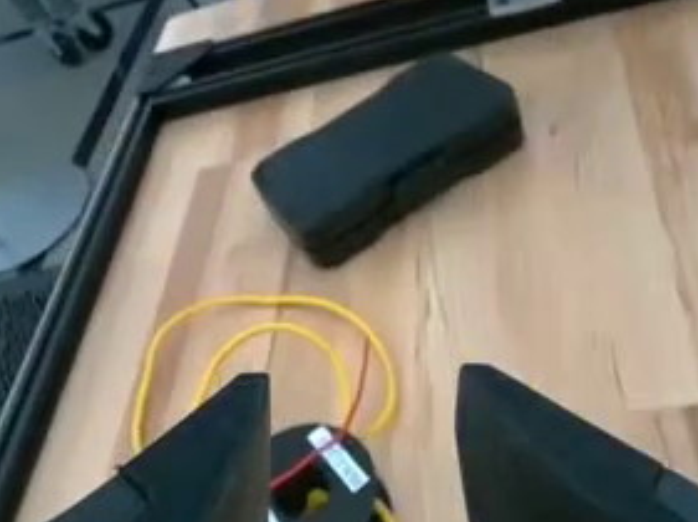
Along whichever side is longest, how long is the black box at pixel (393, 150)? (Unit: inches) 6.3
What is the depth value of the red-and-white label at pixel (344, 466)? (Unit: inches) 14.0
